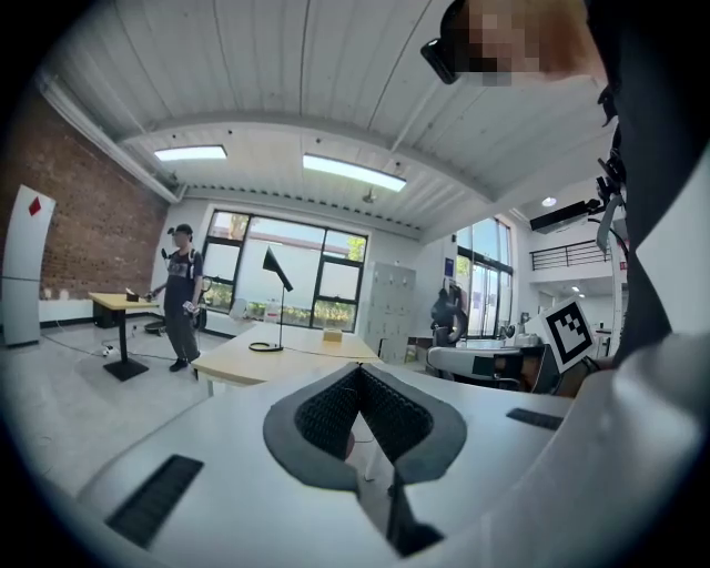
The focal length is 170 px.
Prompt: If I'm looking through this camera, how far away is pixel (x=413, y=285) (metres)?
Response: Close to 3.100 m.

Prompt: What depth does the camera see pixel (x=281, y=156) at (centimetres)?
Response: Pixel (x=281, y=156) sits about 188.0 cm away.

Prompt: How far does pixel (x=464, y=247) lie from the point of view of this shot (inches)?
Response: Pixel (x=464, y=247) sits about 173.9 in away.

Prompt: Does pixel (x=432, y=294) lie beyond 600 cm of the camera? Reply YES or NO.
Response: NO

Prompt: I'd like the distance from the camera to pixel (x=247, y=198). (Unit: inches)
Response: That's 109.5 in.

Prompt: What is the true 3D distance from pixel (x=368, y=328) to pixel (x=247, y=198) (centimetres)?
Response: Straight line: 342.6 cm.

